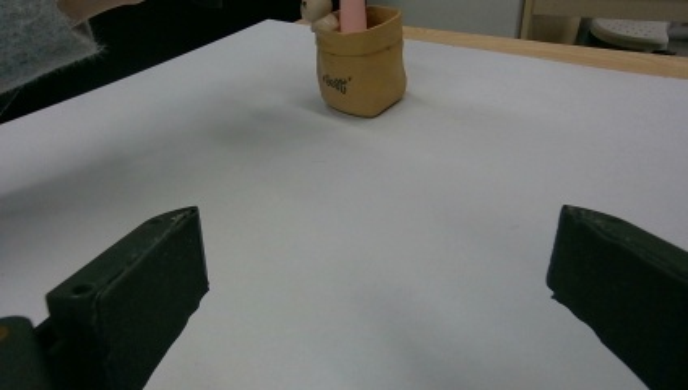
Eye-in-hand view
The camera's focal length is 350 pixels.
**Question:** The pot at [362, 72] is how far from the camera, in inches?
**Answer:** That's 11.6 inches.

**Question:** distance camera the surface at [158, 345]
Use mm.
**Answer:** Its depth is about 72 millimetres.

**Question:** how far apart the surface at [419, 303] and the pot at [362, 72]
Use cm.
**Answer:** It comes to 19.7 centimetres.

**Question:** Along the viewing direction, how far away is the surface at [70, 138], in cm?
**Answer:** The camera is 40.5 centimetres from the surface at [70, 138].

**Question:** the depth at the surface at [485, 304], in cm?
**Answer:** Depth: 16.8 centimetres.

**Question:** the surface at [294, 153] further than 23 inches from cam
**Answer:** No.

